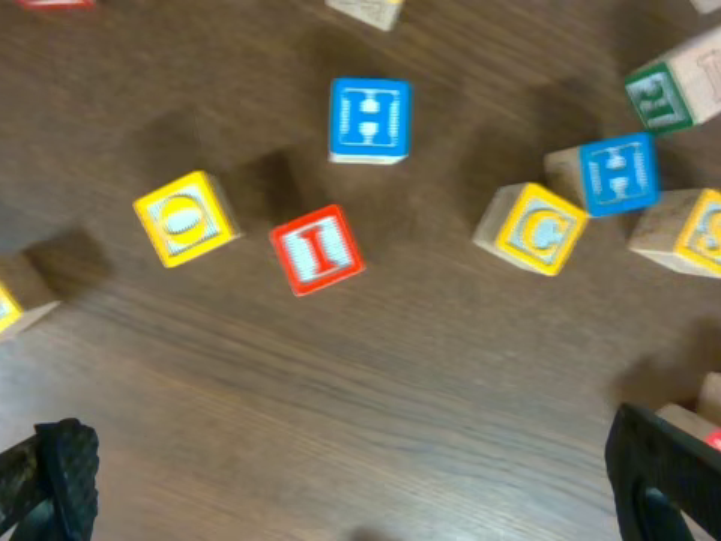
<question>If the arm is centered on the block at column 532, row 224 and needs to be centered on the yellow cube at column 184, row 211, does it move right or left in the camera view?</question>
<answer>left</answer>
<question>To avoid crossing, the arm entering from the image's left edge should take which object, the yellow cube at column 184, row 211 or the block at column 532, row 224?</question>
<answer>the yellow cube</answer>
